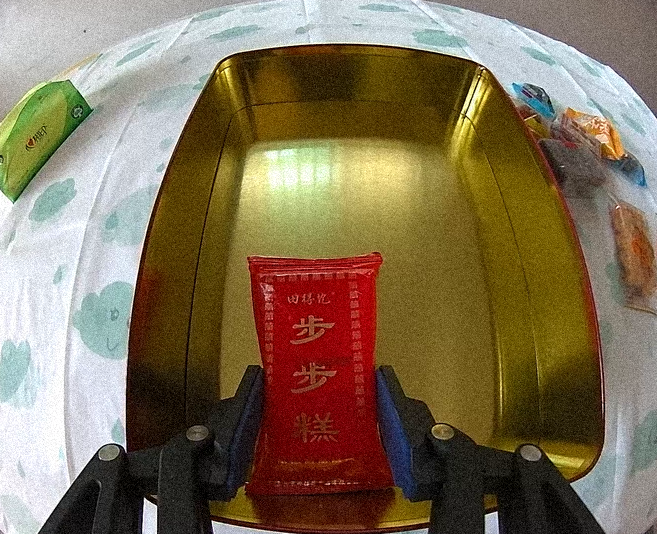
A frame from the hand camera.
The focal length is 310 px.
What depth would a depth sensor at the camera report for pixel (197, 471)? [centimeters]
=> About 5.7 centimetres.
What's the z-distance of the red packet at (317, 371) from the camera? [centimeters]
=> About 10.2 centimetres.
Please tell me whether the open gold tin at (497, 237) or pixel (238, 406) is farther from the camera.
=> The open gold tin at (497, 237).
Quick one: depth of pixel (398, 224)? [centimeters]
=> About 15.9 centimetres.
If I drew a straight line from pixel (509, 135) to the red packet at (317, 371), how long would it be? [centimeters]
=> About 16.5 centimetres.
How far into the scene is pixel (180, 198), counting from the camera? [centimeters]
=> About 12.5 centimetres.
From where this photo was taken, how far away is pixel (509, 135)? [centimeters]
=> About 14.6 centimetres.
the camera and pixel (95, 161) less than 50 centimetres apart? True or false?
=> True.
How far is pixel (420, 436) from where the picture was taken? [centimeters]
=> About 7.1 centimetres.
